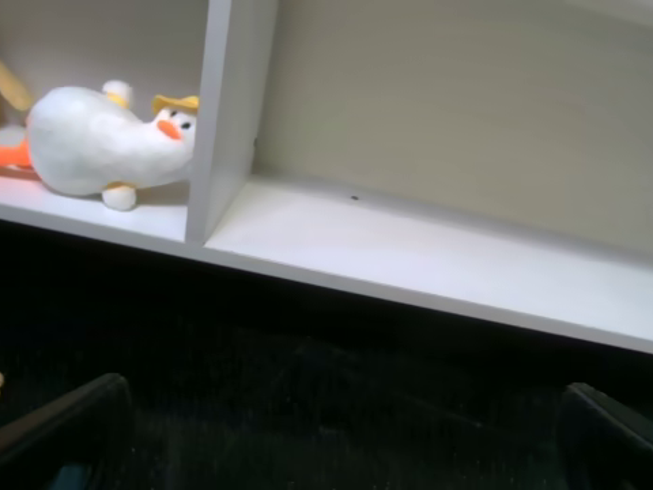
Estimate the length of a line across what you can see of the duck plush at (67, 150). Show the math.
Actual size ≈ 7.4 cm
Edge pixels: (59, 192), (80, 87)
Apparent size = √((80 − 59)² + (192 − 87)²) = 107 px
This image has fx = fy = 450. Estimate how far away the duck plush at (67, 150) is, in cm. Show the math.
Depth = focal length × actual size ÷ apparent size = 450 × 7.4 ÷ 107 = 31.1 cm
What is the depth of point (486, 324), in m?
0.453
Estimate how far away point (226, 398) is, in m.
0.300
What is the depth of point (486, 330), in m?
0.449
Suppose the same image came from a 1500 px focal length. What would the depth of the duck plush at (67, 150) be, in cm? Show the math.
Depth = focal length × actual size ÷ apparent size = 1500 × 7.4 ÷ 107 = 103.7 cm
